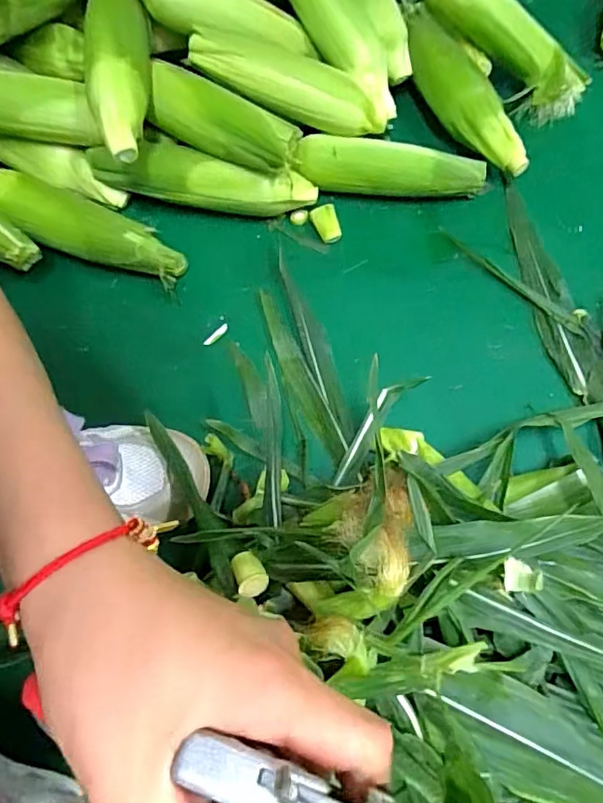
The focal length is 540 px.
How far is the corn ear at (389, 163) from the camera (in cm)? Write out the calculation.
Endpoints: (292, 161), (486, 178)
True size ≈ 20.8 cm
Size in pixels = √((486 - 292)² + (178 - 161)²) = 195 px
Depth = focal length · true size / size in pixels = 540 · 20.8 / 195 = 57.6 cm
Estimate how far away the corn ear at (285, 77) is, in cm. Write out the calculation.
Endpoints: (188, 39), (384, 128)
True size ≈ 21.3 cm
Size in pixels = √((384 - 188)² + (128 - 39)²) = 215 px
Depth = focal length · true size / size in pixels = 540 · 21.3 / 215 = 53.5 cm
